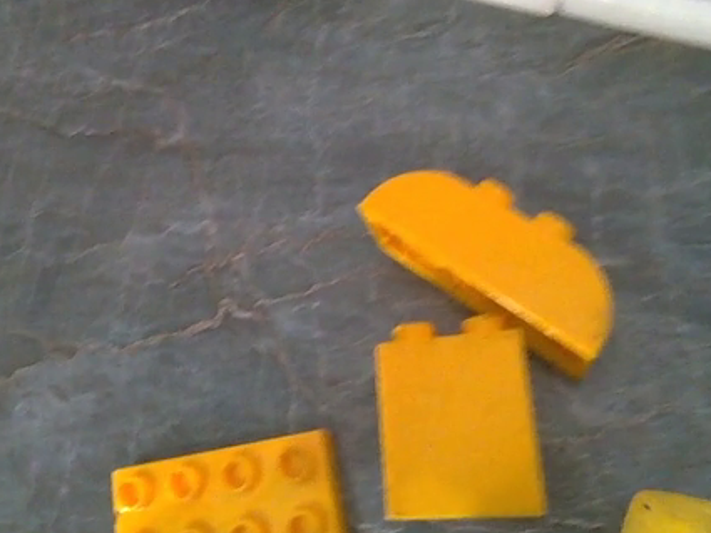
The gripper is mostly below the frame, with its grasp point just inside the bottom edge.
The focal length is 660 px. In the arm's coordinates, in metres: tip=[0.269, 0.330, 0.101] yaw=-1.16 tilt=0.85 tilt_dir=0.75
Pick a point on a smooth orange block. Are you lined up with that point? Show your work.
Smooth orange block: at (460, 426)
Where the gripper would land, going straight down: (379, 517)
Gap right in the image ≈ 0.019 m
Gap up in the image ≈ 0.018 m
Image right, in the arm's axes = (cos(yaw), sin(yaw)) = (cos(-1.16), sin(-1.16)) = (0.399, -0.917)
Image up, in the arm's axes = (-sin(yaw), cos(yaw)) = (0.917, 0.399)
Move = gap right * image right + gap up * image up = 0.019 * (0.399, -0.917) + 0.018 * (0.917, 0.399) = (0.024, -0.010) m
Goal = tip + move = (0.269, 0.330) + (0.024, -0.010) = (0.293, 0.320) m
Distance to move = sqrt(0.024^2 + (-0.010)^2) = 0.026 m
Lined up (within 0.02 m)? 0.026 >= 0.02, so no
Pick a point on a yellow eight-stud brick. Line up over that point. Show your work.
Yellow eight-stud brick: at (230, 502)
Where the gripper would land, going straight down: (379, 517)
Gap right in the image ≈ -0.044 m
Gap up in the image ≈ 0.003 m
Image right, in the arm's axes = (cos(yaw), sin(yaw)) = (cos(-1.16), sin(-1.16)) = (0.399, -0.917)
Image up, in the arm's axes = (-sin(yaw), cos(yaw)) = (0.917, 0.399)
Move = gap right * image right + gap up * image up = -0.044 * (0.399, -0.917) + 0.003 * (0.917, 0.399) = (-0.015, 0.042) m
Goal = tip + move = (0.269, 0.330) + (-0.015, 0.042) = (0.254, 0.372) m
Distance to move = sqrt((-0.015)^2 + 0.042^2) = 0.045 m
Lined up to begin with (within 0.02 m)? 0.045 >= 0.02, so no
